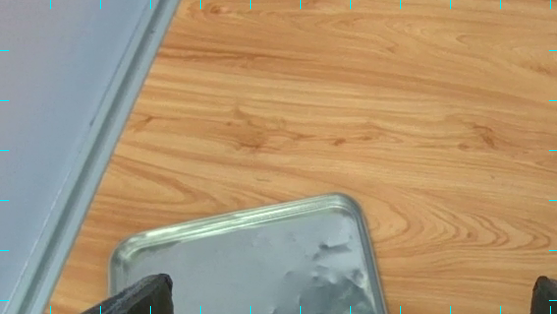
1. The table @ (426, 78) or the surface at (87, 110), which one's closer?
Looks like the table @ (426, 78).
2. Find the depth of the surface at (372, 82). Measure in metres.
0.528 m from the camera.
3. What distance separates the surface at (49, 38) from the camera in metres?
The surface at (49, 38) sits about 0.542 m away.
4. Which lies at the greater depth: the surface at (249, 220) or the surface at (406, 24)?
The surface at (406, 24) is further away.
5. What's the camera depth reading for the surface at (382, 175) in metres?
0.481 m from the camera.
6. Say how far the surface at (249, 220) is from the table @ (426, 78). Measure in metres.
About 0.187 m apart.
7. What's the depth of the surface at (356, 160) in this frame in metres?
About 0.492 m.
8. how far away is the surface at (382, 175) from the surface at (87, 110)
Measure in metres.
About 0.281 m, straight-line.
